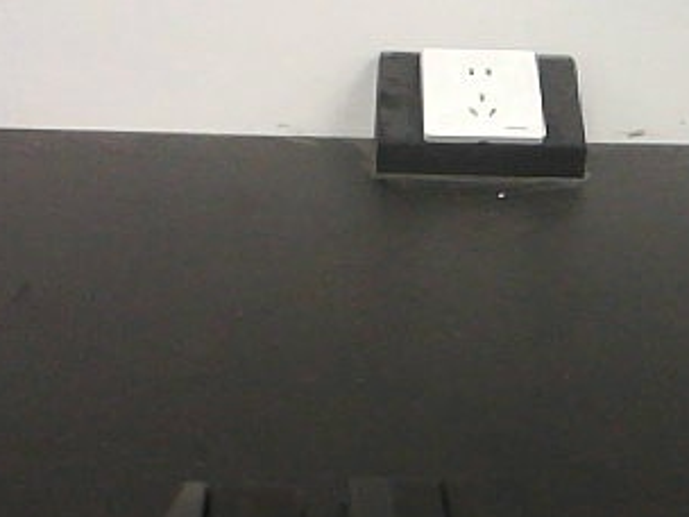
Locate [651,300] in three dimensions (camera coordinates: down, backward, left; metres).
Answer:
(0.023, -0.601, -0.165)

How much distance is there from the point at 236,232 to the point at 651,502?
0.320 m

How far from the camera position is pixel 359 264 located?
63.1cm

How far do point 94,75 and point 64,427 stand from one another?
17.05 inches

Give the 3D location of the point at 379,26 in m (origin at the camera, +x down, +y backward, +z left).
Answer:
(-0.171, -0.822, -0.026)

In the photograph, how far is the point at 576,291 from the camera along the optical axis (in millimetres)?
607

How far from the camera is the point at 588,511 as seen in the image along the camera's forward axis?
42.2 centimetres

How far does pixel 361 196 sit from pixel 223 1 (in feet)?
0.636

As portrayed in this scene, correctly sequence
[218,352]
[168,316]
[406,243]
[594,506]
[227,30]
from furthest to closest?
[227,30]
[406,243]
[168,316]
[218,352]
[594,506]

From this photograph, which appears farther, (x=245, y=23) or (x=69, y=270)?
(x=245, y=23)

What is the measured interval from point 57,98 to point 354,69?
0.226 meters

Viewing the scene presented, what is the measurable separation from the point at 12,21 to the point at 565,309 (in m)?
0.474

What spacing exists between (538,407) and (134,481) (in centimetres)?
17.9

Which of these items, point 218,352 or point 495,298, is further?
point 495,298

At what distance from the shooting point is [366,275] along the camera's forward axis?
61.8 centimetres

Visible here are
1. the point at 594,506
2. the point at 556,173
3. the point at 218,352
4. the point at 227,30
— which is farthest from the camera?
the point at 227,30

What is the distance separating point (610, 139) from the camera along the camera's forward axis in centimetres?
85.6

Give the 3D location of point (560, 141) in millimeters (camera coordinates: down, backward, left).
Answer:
(-80, -768, -148)

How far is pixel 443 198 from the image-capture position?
0.735m

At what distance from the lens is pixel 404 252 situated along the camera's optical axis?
2.136 ft

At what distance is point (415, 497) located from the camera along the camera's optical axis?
109mm

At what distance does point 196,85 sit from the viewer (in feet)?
2.755

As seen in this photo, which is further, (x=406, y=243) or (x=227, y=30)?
(x=227, y=30)
